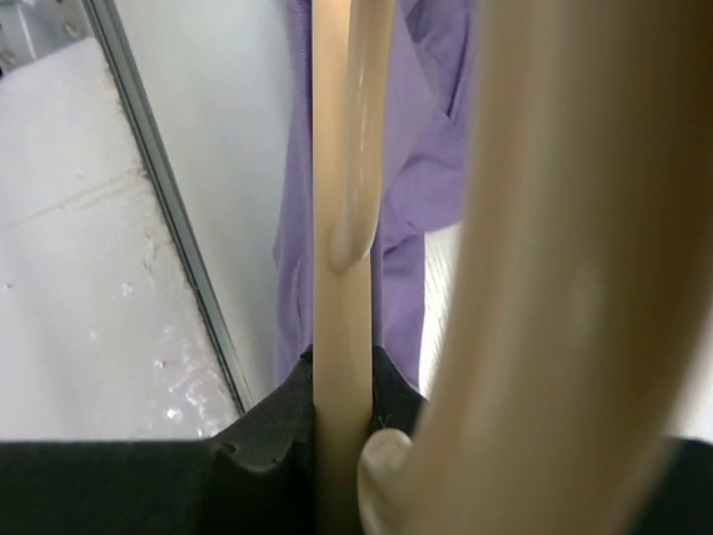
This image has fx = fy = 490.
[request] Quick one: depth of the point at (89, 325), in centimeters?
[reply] 41.2
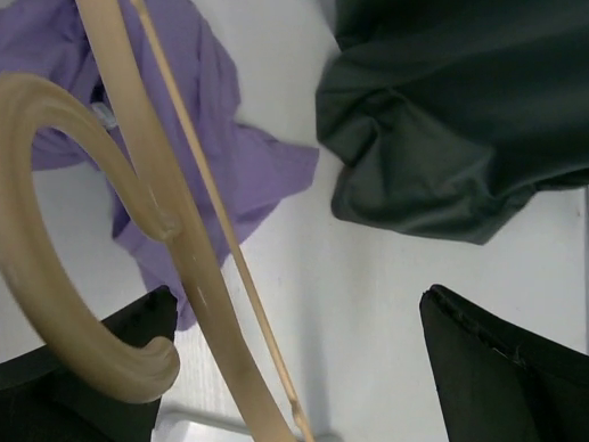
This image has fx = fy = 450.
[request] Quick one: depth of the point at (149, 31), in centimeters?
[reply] 35.8
